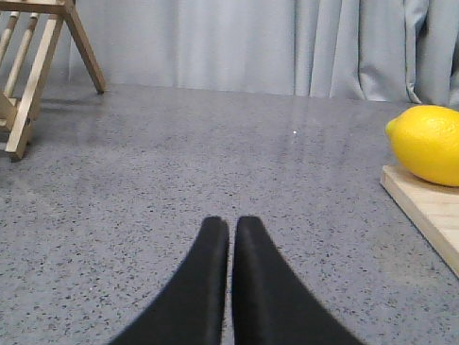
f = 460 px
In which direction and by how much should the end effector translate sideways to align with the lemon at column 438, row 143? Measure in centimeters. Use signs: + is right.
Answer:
16.9
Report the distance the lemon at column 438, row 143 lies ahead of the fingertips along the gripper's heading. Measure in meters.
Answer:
0.246
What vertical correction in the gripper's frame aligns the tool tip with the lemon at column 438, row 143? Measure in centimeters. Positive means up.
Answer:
-8.0
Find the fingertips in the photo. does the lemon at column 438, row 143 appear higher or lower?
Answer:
higher
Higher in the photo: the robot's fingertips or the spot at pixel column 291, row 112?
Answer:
the spot at pixel column 291, row 112
